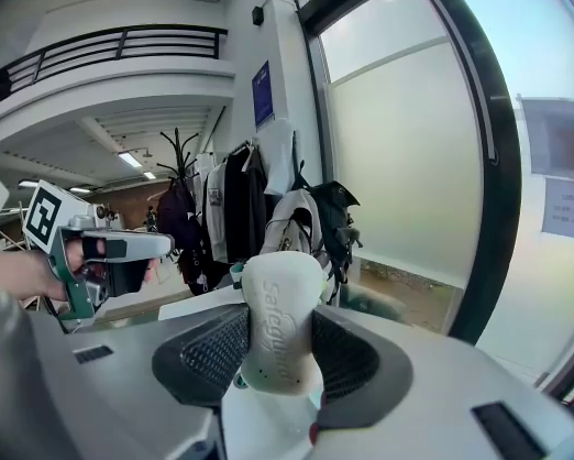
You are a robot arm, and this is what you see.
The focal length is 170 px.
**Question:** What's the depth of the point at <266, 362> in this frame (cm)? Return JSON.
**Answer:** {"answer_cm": 10.2}

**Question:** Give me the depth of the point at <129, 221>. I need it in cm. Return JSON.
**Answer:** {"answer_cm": 388.2}

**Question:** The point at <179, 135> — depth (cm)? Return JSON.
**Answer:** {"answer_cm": 275.0}

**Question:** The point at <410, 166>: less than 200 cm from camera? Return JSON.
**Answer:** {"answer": true}

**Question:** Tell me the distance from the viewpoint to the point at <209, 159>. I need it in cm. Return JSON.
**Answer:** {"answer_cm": 161.6}

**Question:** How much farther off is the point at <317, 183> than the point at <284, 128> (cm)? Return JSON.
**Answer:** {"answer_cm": 36.4}

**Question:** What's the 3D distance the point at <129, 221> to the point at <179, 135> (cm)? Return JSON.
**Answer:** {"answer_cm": 332.9}

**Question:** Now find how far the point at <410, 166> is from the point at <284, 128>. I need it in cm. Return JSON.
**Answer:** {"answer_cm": 68.0}

